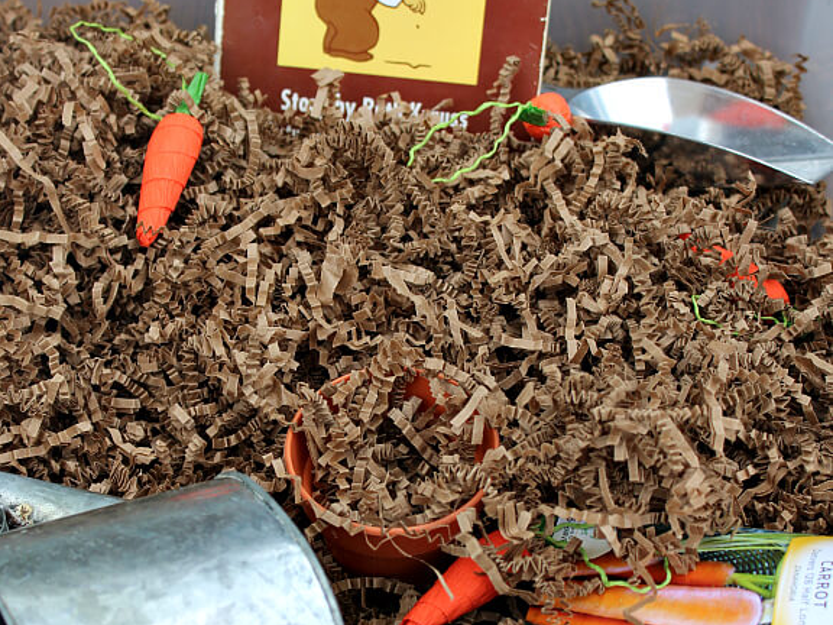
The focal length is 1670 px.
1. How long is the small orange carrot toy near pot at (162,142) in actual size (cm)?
7.6 cm
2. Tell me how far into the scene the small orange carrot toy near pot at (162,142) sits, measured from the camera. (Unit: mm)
615 mm
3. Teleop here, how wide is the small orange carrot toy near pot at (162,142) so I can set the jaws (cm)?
1.9 cm
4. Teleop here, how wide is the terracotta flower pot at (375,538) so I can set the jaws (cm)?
6.6 cm
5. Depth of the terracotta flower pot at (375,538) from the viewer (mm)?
523 mm
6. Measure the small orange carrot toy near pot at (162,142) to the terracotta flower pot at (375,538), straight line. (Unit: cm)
18.1 cm
